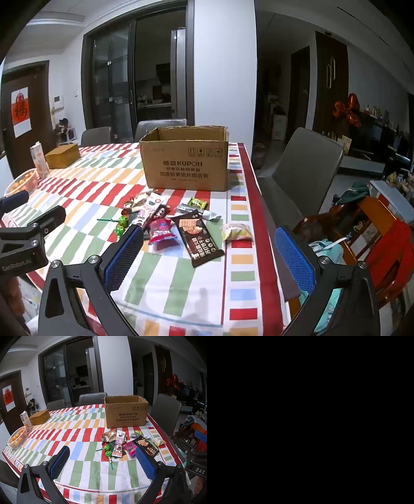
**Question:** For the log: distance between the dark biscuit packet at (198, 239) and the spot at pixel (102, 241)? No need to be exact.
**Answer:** ~9 inches

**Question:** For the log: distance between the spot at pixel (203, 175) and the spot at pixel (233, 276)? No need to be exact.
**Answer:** ~10 inches

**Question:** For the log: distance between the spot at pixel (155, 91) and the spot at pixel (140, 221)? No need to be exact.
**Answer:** ~156 inches

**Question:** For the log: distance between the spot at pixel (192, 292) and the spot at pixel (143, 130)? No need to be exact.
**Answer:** ~39 inches

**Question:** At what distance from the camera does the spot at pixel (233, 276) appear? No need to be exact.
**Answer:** It's about 9 inches away.

